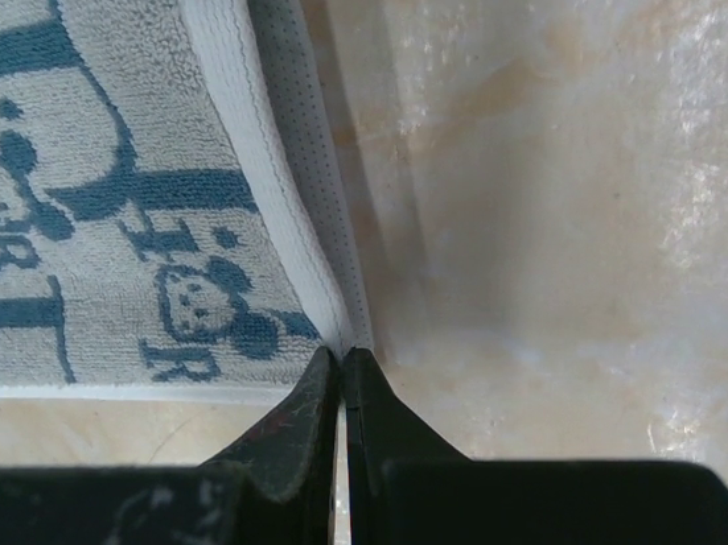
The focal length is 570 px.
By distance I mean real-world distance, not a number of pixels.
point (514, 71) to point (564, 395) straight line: 88 millimetres
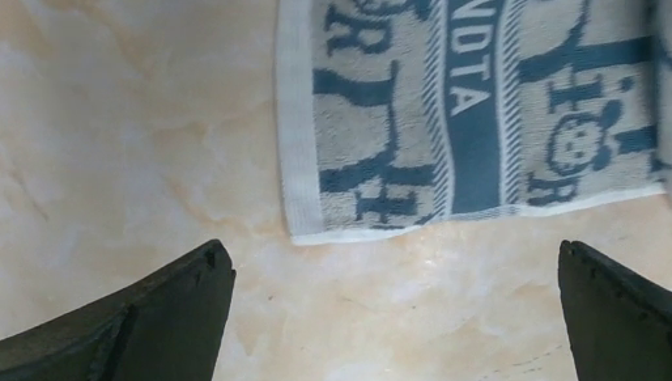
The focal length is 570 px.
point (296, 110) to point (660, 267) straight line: 196 millimetres
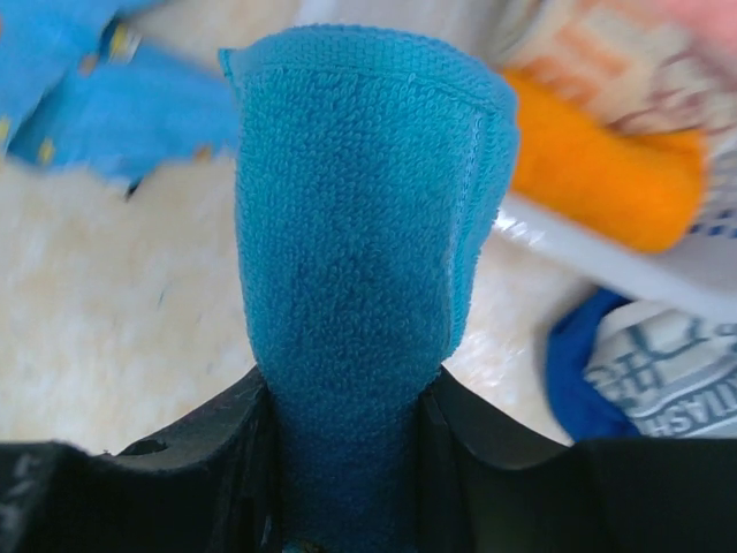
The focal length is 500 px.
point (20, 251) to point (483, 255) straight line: 306 millimetres
